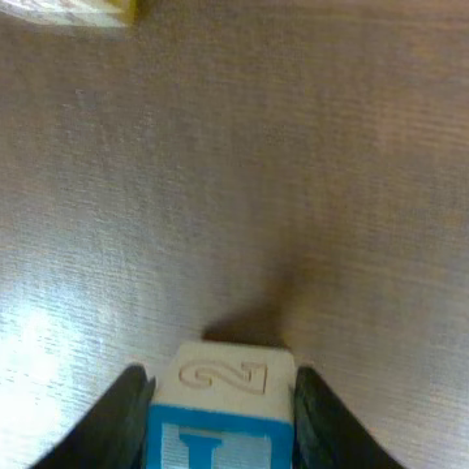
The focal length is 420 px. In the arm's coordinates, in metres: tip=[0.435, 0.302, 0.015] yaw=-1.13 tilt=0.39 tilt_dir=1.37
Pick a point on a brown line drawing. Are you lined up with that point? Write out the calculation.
Brown line drawing: pixel (205, 369)
Going straight down, the gripper lands at: (216, 388)
Error right in the picture: about -0.003 m
Error up in the picture: about 0.004 m
Picture right, in the arm's axes = (cos(yaw), sin(yaw)) = (cos(-1.13), sin(-1.13)) = (0.427, -0.904)
Picture up, in the arm's axes = (-sin(yaw), cos(yaw)) = (0.904, 0.427)
Move = error right * picture right + error up * picture up = -0.003 * (0.427, -0.904) + 0.004 * (0.904, 0.427) = (0.002, 0.004) m
New position = tip + move = (0.435, 0.302) + (0.002, 0.004) = (0.437, 0.306) m
Length of the move = sqrt(0.002^2 + 0.004^2) = 0.004 m
Lined up (within 0.02 m)? 0.004 < 0.02, so yes
